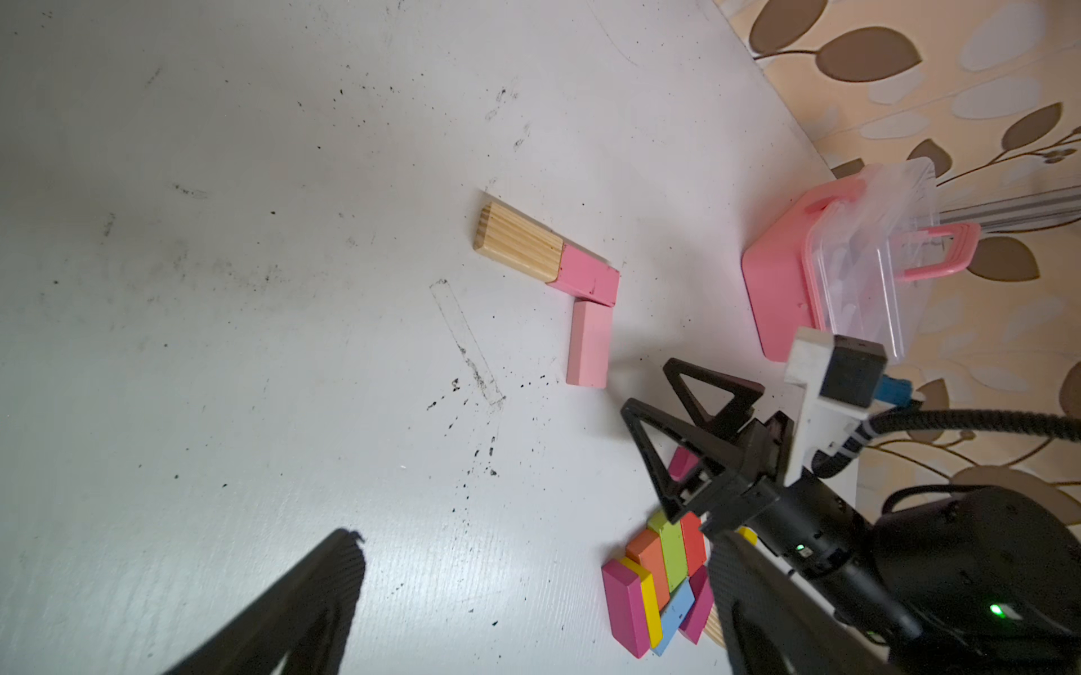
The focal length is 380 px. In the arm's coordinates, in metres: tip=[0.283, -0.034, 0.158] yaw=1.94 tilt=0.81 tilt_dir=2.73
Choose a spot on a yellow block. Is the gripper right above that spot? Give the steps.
Yellow block: pixel (632, 566)
Going straight down, the gripper lands at: (384, 449)
Error right in the image ≈ 0.195 m
Error up in the image ≈ -0.110 m
Image right, in the arm's axes = (cos(yaw), sin(yaw)) = (cos(1.94), sin(1.94)) = (-0.361, 0.933)
Image up, in the arm's axes = (-sin(yaw), cos(yaw)) = (-0.933, -0.361)
Move = error right × image right + error up × image up = 0.195 × (-0.361, 0.933) + (-0.110) × (-0.933, -0.361) = (0.032, 0.222) m
Target = tip + move = (0.283, -0.034) + (0.032, 0.222) = (0.315, 0.188) m
Length of the move = √(0.032² + 0.222²) = 0.224 m
Lined up (within 0.02 m)? 0.224 ≥ 0.02, so no
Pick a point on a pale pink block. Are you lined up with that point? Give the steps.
Pale pink block: pixel (591, 322)
Going straight down, the gripper lands at: (384, 449)
Error right in the image ≈ 0.142 m
Error up in the image ≈ 0.075 m
Image right, in the arm's axes = (cos(yaw), sin(yaw)) = (cos(1.94), sin(1.94)) = (-0.361, 0.933)
Image up, in the arm's axes = (-sin(yaw), cos(yaw)) = (-0.933, -0.361)
Move = error right × image right + error up × image up = 0.142 × (-0.361, 0.933) + 0.075 × (-0.933, -0.361) = (-0.121, 0.105) m
Target = tip + move = (0.283, -0.034) + (-0.121, 0.105) = (0.162, 0.071) m
Length of the move = √((-0.121)² + 0.105²) = 0.160 m
Lined up (within 0.02 m)? 0.160 ≥ 0.02, so no
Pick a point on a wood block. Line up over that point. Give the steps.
Wood block: pixel (512, 240)
Going straight down, the gripper lands at: (384, 449)
Error right in the image ≈ 0.071 m
Error up in the image ≈ 0.120 m
Image right, in the arm's axes = (cos(yaw), sin(yaw)) = (cos(1.94), sin(1.94)) = (-0.361, 0.933)
Image up, in the arm's axes = (-sin(yaw), cos(yaw)) = (-0.933, -0.361)
Move = error right × image right + error up × image up = 0.071 × (-0.361, 0.933) + 0.120 × (-0.933, -0.361) = (-0.138, 0.023) m
Target = tip + move = (0.283, -0.034) + (-0.138, 0.023) = (0.145, -0.011) m
Length of the move = √((-0.138)² + 0.023²) = 0.140 m
Lined up before moving (within 0.02 m)? 0.140 ≥ 0.02, so no
